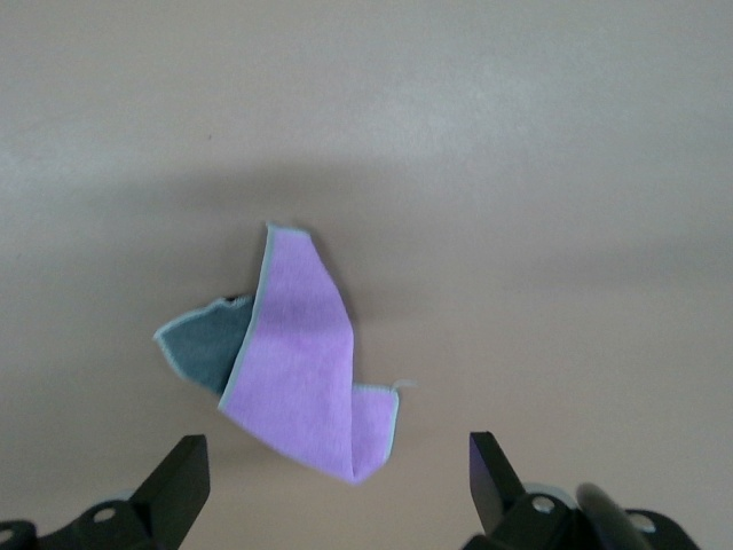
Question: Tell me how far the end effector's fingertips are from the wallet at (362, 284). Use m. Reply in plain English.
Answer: I can't spot any wallet.

